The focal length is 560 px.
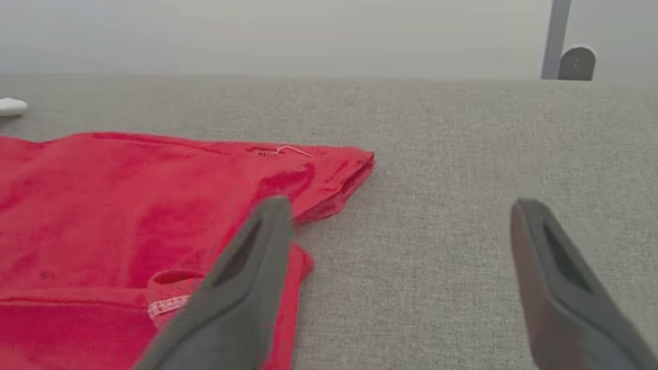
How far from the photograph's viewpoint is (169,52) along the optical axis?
657 millimetres

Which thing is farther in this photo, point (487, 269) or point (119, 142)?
point (119, 142)

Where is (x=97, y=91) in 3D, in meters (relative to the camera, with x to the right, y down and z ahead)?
(-0.187, -0.076, 0.466)

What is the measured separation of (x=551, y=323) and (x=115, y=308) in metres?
0.21

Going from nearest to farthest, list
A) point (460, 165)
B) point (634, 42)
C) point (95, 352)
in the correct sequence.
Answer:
point (95, 352) → point (460, 165) → point (634, 42)

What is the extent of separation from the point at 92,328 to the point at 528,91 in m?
0.32

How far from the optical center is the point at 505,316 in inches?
10.63

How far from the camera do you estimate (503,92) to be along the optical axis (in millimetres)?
409

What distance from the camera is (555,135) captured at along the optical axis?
367mm

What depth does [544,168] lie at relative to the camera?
34.4 cm

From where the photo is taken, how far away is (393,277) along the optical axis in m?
0.29

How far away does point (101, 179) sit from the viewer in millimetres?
350

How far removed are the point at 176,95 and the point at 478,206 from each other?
0.841 ft

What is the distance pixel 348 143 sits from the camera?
14.54 inches

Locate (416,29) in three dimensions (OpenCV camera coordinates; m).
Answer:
(0.098, -0.173, 0.603)

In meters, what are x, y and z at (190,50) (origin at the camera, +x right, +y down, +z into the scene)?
(-0.160, -0.157, 0.652)

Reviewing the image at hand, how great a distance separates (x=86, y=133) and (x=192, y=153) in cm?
7.4

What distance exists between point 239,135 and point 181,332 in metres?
0.31

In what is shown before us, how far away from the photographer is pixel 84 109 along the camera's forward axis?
44.2 centimetres

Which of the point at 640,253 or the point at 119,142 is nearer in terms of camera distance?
the point at 640,253

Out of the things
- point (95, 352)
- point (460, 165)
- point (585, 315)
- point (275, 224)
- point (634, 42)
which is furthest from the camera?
point (634, 42)

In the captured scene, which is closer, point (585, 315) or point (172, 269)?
point (585, 315)

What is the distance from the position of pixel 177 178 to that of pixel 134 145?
0.05 meters
